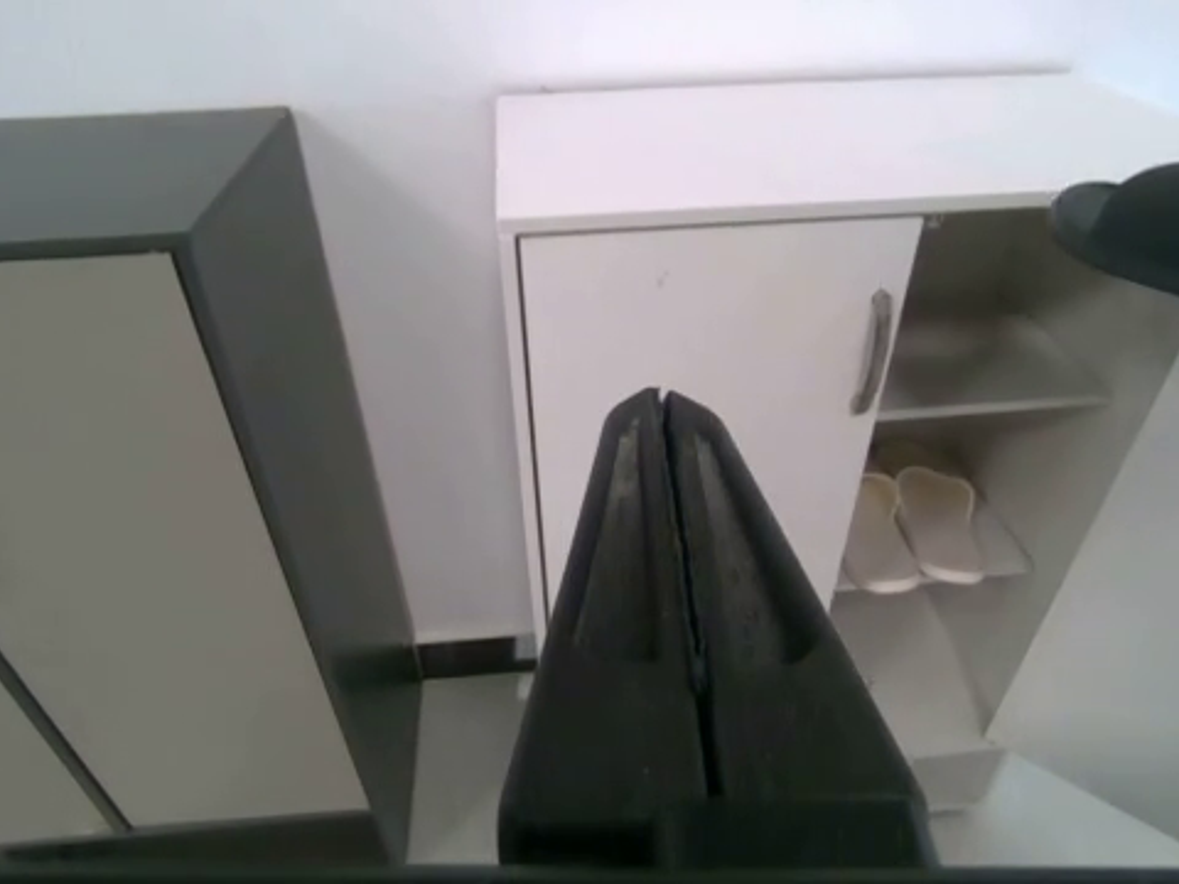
Which way should the camera pan to push the white slipper out of the frame as quickly as possible: left or right?

left

If the wrist turned the camera toward the white slipper, would it be turning right or left?

right

If depth is the z coordinate along the optical axis, pointing away from the lens, is the depth of the metal handle lower than that of the white slipper?

yes

